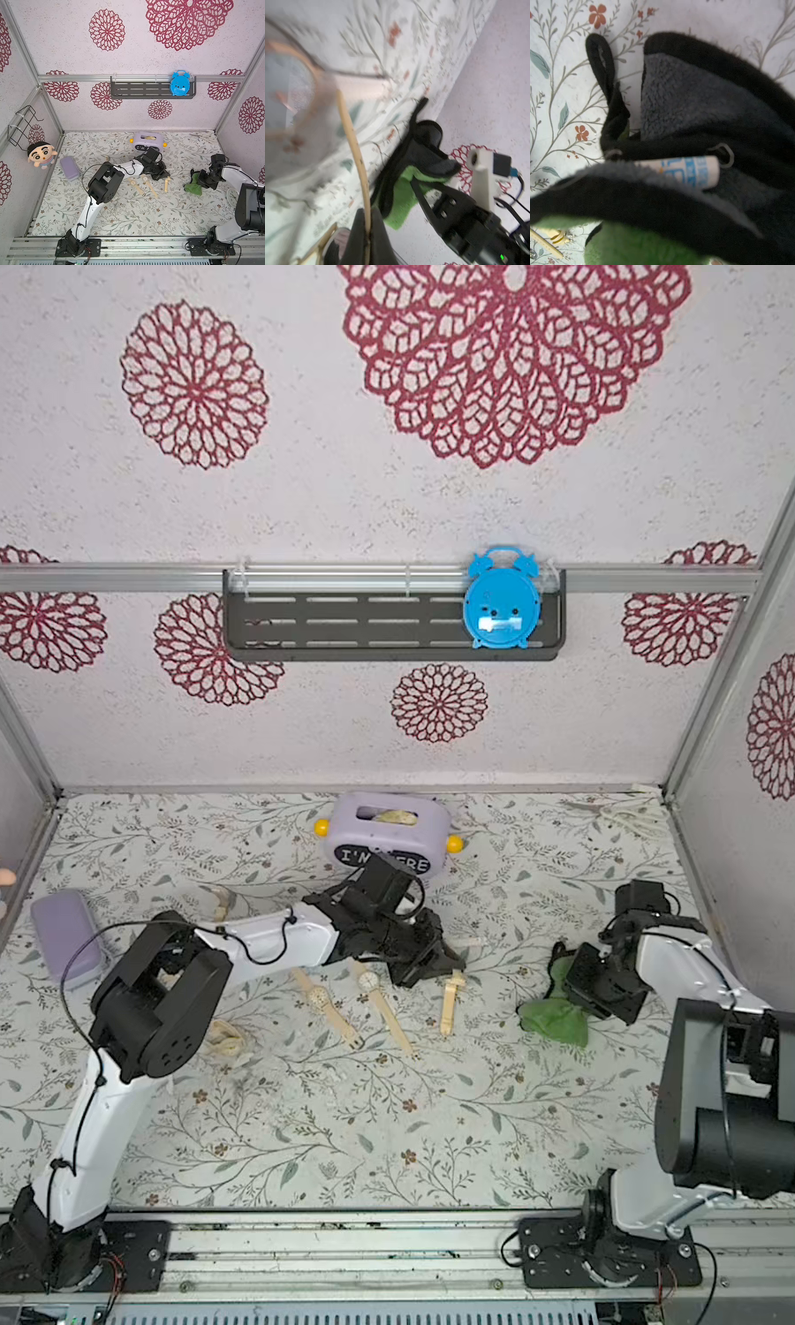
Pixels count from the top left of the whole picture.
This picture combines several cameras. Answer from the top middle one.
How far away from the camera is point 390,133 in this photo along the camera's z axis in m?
0.187

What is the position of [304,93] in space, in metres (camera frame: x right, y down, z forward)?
(-0.042, -0.017, 0.061)

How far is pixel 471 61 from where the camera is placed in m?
0.483

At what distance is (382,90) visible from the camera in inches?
4.85

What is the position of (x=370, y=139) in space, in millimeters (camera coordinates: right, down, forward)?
(-28, 6, 144)

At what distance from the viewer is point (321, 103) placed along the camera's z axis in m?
0.072

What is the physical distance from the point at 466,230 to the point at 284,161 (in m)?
0.222

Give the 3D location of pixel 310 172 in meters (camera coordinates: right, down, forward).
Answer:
(-0.057, 0.025, 0.088)

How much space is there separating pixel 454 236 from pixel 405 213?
0.209ft

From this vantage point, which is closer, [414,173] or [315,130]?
[315,130]

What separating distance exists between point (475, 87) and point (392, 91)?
1.431ft

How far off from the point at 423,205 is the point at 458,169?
0.070 metres

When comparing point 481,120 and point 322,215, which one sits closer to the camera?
point 322,215

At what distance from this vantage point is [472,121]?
1.709ft

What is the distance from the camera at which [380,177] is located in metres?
0.225

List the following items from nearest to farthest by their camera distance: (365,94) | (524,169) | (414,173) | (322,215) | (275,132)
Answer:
(275,132) → (365,94) → (322,215) → (414,173) → (524,169)

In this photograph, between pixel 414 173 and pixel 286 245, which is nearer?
pixel 286 245

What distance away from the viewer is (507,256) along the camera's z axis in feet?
0.717

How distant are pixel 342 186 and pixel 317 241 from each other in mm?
66

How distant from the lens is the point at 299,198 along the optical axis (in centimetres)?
9.0

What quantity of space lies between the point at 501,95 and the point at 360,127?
19.56 inches

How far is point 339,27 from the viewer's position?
0.206 feet

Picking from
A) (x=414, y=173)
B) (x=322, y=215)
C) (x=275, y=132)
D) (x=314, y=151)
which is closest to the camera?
(x=275, y=132)
